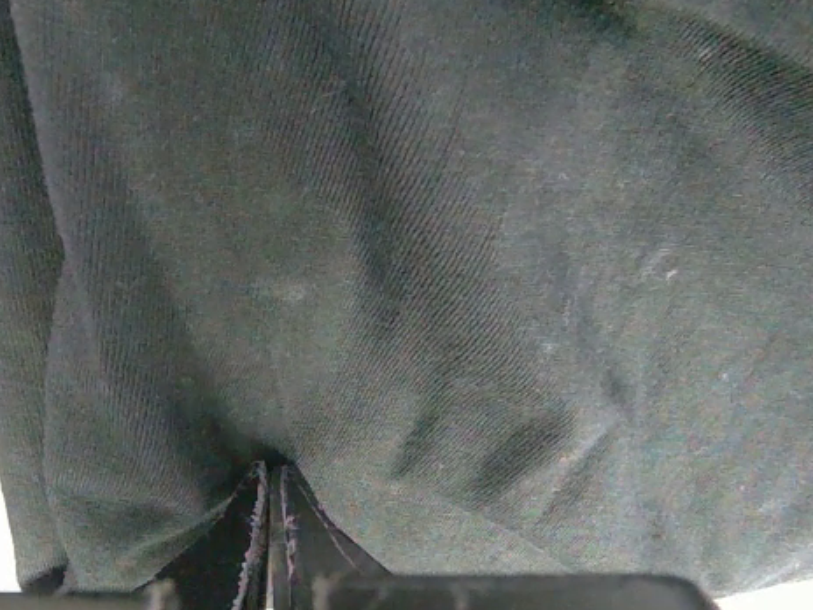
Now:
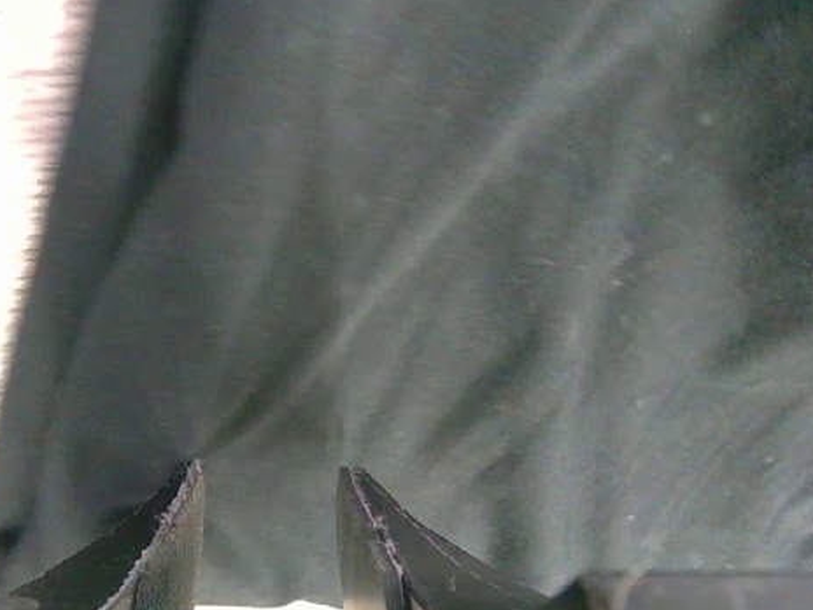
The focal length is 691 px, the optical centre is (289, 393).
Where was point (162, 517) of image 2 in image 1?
on the gripper
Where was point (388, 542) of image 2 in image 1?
on the gripper
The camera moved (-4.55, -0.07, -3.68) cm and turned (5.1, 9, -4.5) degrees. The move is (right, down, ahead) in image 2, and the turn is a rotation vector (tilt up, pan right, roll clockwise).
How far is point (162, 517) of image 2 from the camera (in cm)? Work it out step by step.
Same point in image 1: it moves with the camera, so can't triangulate
Depth ≈ 11.2 cm
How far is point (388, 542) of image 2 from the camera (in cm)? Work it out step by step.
Same point in image 1: it moves with the camera, so can't triangulate
Depth ≈ 9.9 cm
